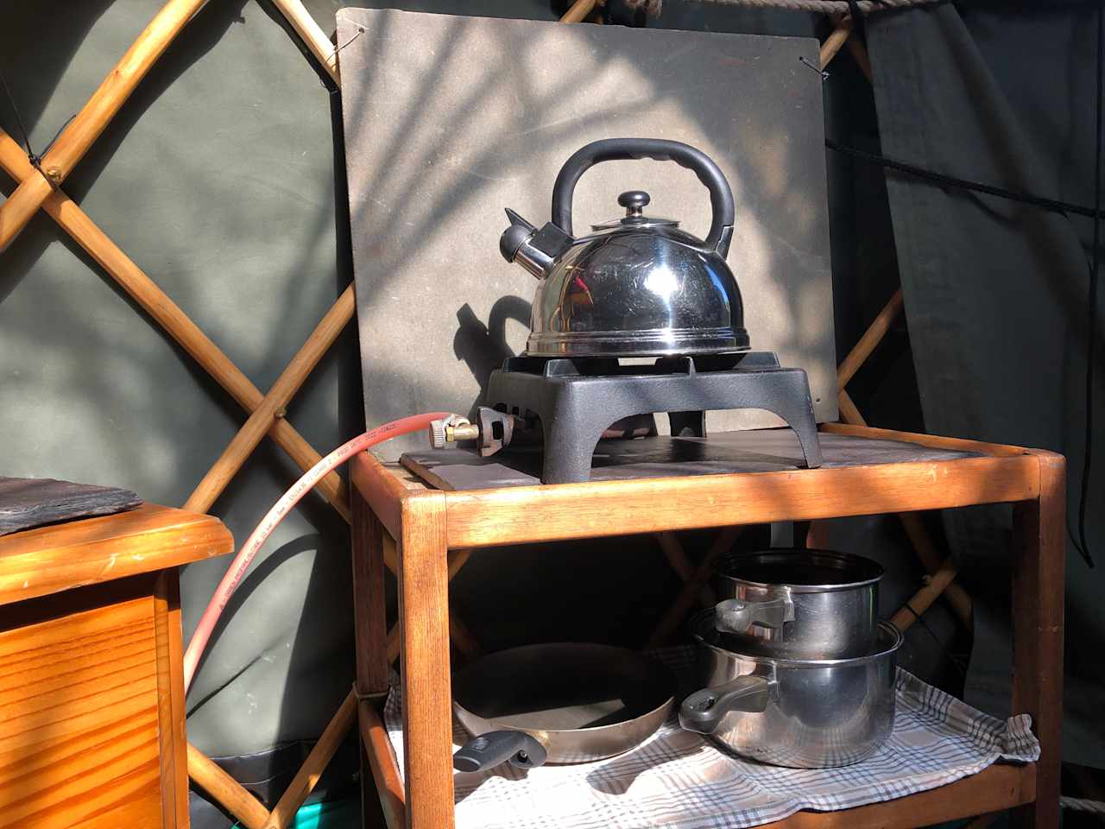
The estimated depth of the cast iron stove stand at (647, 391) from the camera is 0.99 m.
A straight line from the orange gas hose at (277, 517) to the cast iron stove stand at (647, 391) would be 0.43 m long.
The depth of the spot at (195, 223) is 1.32 m.
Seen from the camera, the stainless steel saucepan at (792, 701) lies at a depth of 1.09 m.
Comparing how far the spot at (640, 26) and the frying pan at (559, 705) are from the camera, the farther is the spot at (640, 26).
